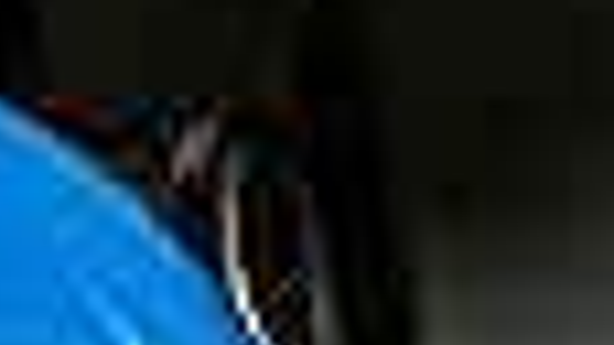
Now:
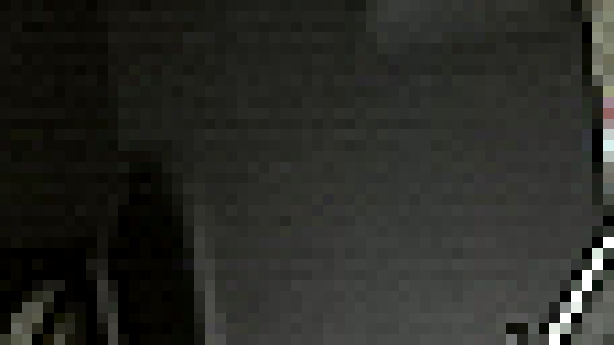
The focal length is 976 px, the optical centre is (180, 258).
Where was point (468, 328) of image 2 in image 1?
out of view
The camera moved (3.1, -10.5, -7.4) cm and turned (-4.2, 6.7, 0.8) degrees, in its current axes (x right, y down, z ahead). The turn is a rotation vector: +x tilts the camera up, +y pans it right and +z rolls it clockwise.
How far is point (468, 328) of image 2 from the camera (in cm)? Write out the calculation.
Same point in image 1: out of view, so can't triangulate
Depth ≈ 44.2 cm
